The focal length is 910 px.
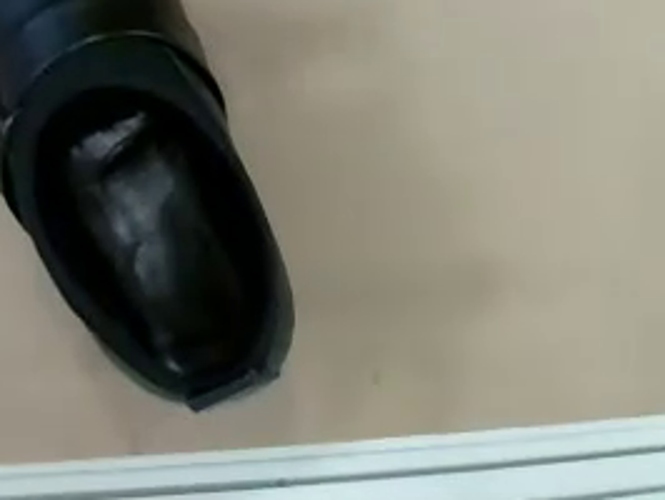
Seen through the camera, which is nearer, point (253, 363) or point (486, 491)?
point (253, 363)

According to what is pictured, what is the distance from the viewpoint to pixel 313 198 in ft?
1.22

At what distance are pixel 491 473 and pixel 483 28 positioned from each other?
302 millimetres

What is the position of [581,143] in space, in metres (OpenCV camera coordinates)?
(0.107, -0.047, 0.382)

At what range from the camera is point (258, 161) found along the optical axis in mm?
364

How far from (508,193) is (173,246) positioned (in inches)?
6.62

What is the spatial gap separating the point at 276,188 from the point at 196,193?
101 mm

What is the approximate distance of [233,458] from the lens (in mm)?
530

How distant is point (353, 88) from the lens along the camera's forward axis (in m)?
0.36

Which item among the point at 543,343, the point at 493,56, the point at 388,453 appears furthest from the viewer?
the point at 388,453

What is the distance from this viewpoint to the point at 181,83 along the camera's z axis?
262mm

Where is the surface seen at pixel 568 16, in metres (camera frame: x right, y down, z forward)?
(0.099, -0.101, 0.371)

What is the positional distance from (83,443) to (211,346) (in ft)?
0.43

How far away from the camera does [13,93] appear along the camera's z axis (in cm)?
26.3

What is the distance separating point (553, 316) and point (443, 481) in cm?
19.7

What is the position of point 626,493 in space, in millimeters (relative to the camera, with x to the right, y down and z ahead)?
(198, 161, 572)

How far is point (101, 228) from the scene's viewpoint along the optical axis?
267mm

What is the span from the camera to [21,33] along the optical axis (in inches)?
10.52

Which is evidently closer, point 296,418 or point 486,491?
point 296,418

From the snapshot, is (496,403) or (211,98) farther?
(496,403)

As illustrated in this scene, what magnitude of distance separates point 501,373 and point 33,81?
9.39 inches

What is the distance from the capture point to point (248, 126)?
14.22 inches

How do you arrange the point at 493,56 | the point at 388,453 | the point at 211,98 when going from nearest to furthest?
the point at 211,98 → the point at 493,56 → the point at 388,453
